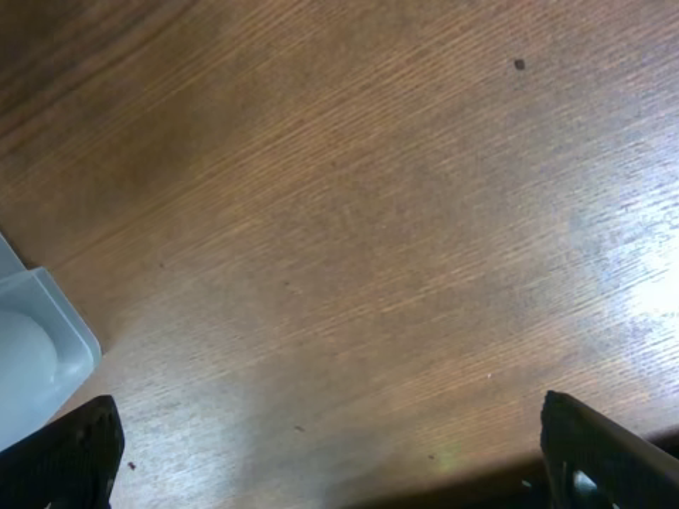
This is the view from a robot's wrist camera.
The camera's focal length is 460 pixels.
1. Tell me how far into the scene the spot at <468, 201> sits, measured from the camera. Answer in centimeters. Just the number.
23.0
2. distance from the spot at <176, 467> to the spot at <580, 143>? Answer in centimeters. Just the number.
31.4
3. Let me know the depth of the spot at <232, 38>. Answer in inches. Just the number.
8.6
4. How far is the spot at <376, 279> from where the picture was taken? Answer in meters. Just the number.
0.249
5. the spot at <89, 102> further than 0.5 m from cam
No.
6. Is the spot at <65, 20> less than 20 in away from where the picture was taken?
Yes.
